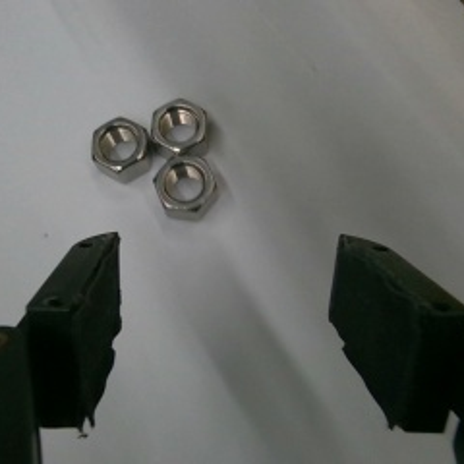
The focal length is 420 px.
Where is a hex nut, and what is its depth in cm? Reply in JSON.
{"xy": [180, 169], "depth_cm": 15.6}
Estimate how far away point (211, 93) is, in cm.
16.8
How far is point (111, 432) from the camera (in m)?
0.141
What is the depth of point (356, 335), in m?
0.089
